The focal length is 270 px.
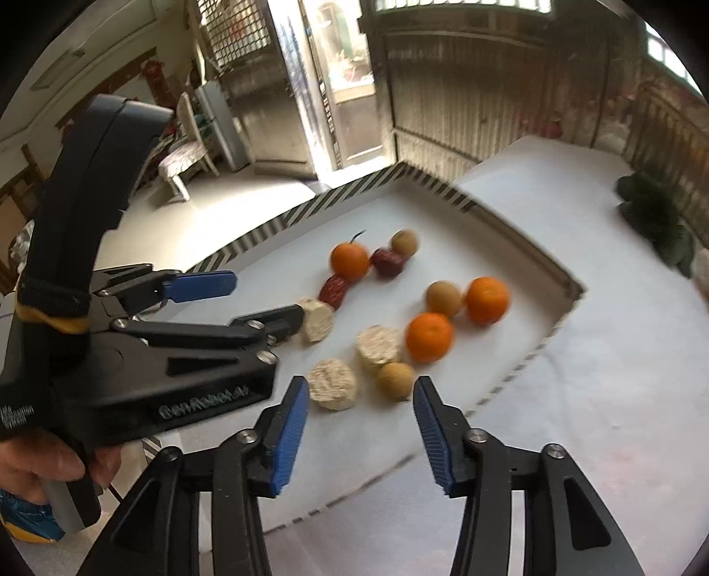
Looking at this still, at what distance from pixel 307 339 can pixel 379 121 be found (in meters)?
1.112

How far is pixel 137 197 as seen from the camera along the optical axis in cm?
286.2

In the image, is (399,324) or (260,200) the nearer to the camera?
(399,324)

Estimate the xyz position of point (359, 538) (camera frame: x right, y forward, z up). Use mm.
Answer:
(1, 124, -135)

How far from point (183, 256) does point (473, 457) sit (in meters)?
2.073

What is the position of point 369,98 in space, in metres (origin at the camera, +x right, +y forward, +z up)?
(0.093, 1.497, 1.537)

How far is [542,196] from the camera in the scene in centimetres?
26.0

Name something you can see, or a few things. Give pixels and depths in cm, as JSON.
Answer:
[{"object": "longan", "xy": [395, 381], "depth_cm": 15.9}]

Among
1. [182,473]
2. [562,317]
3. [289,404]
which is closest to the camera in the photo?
[182,473]

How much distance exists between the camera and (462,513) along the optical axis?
0.405 ft

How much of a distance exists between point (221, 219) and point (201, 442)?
202.0 centimetres

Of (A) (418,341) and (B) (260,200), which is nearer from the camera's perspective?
(A) (418,341)

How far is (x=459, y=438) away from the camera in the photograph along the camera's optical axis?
0.077 meters

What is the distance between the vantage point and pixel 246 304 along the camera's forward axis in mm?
232

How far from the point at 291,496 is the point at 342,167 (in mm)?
2105

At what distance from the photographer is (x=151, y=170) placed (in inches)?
113.60

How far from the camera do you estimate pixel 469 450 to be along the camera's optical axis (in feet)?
0.234

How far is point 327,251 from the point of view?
251 millimetres
